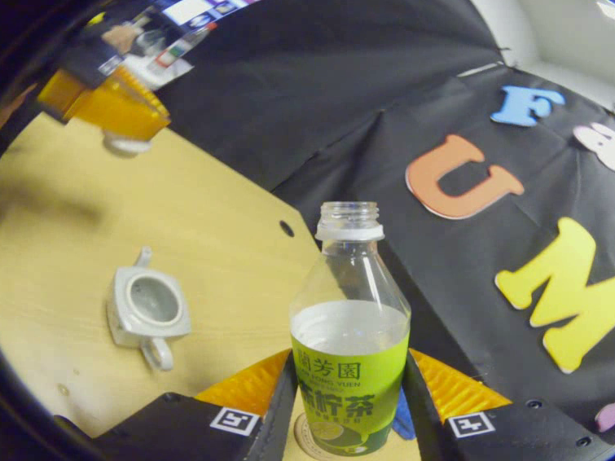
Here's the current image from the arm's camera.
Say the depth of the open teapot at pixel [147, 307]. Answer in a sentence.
The camera is separated from the open teapot at pixel [147, 307] by 0.186 meters.

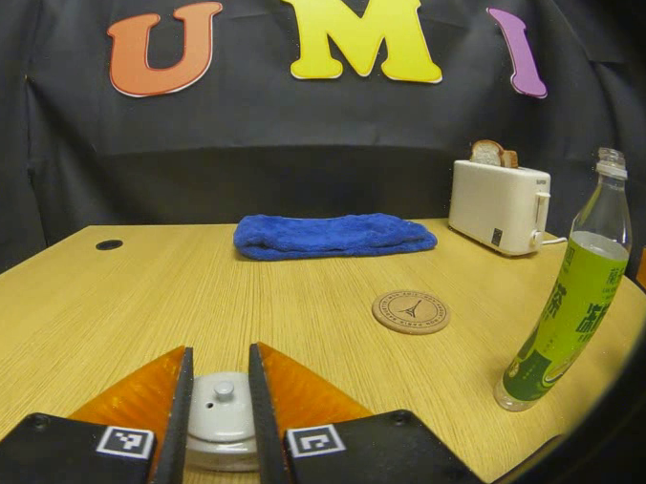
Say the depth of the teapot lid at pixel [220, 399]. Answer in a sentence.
The camera is separated from the teapot lid at pixel [220, 399] by 0.108 meters.

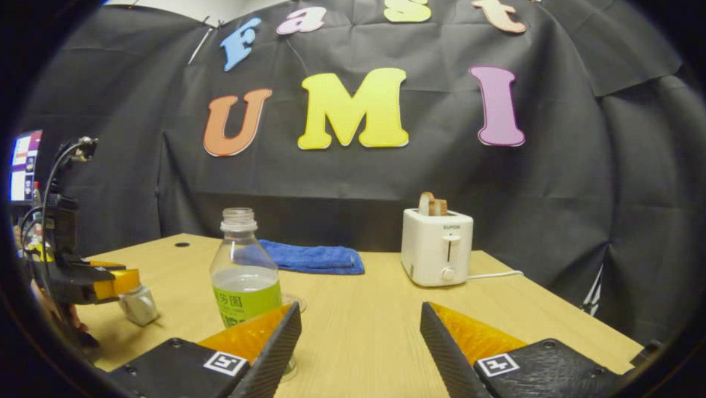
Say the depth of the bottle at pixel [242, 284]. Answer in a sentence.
The camera is separated from the bottle at pixel [242, 284] by 0.163 meters.

